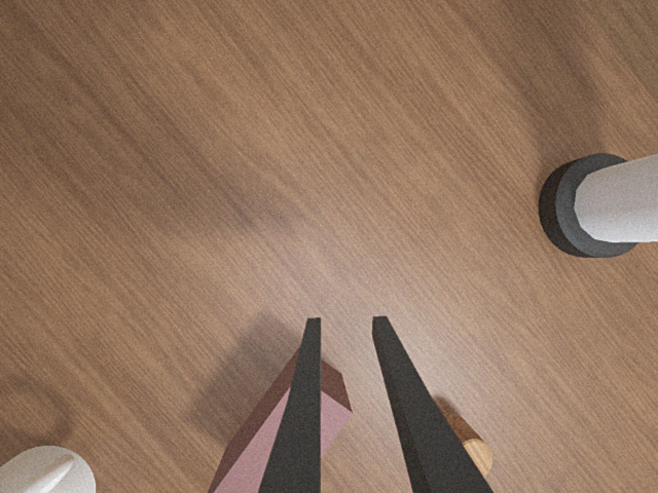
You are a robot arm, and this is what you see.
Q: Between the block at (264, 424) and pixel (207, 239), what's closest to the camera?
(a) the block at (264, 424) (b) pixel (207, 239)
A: a
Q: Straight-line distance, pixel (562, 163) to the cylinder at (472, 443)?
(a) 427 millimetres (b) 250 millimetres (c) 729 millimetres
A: b
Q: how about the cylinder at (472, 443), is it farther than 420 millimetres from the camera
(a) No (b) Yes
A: a
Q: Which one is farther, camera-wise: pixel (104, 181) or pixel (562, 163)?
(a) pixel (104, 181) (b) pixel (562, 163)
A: b
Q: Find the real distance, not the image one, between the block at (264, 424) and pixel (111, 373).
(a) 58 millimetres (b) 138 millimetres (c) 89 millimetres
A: b
